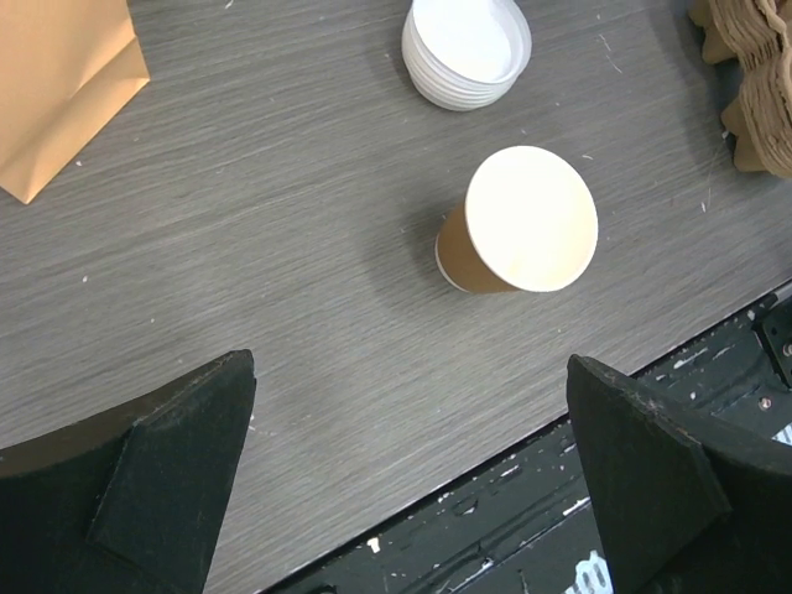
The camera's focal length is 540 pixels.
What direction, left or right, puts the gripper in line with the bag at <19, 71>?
From what I can see, left.
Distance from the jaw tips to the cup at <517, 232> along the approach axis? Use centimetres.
About 14.5 cm along the axis.
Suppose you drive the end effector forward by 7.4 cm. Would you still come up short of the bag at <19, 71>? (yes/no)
yes
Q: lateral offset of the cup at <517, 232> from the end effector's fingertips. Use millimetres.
It's 60 mm right.
